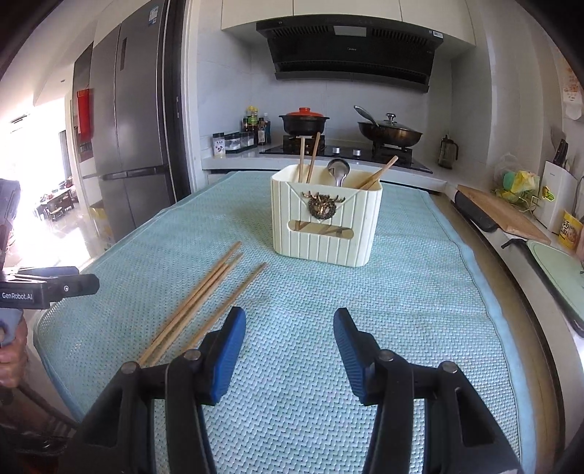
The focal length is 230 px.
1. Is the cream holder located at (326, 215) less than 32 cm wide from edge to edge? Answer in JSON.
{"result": true}
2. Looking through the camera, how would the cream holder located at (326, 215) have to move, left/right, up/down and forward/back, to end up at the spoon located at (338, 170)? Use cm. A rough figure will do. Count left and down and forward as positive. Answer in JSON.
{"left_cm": -4, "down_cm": -9, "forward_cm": 7}
